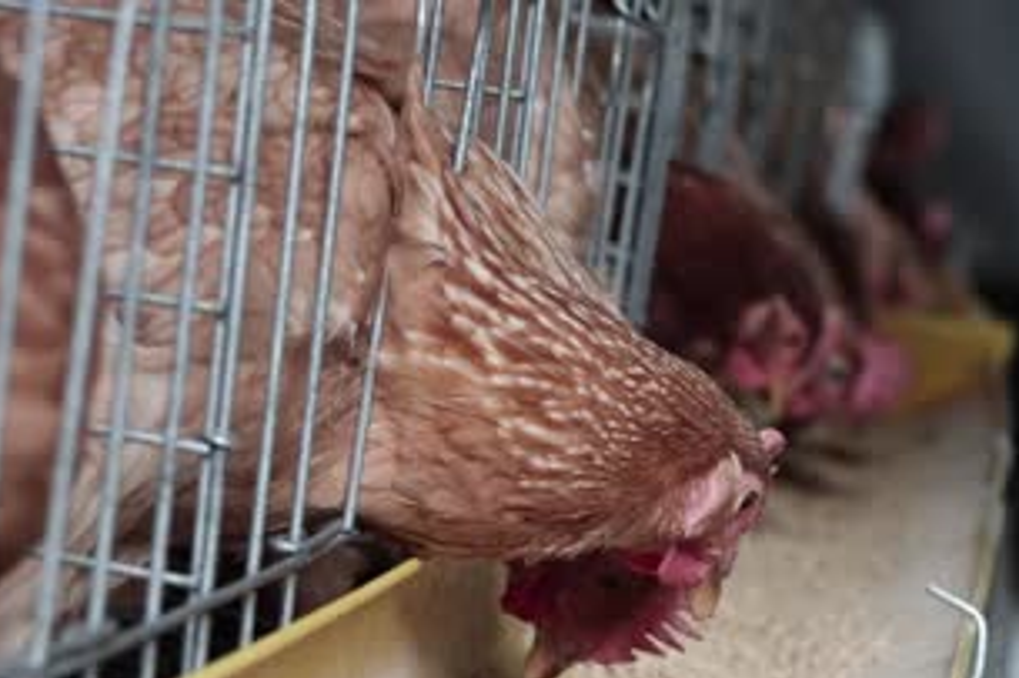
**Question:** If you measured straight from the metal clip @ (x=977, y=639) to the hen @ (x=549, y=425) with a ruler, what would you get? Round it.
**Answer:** That's roughly 6 inches.

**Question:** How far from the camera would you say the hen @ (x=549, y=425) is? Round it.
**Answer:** 29 inches or so.

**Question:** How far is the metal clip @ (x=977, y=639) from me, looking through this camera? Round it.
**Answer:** Around 32 inches.

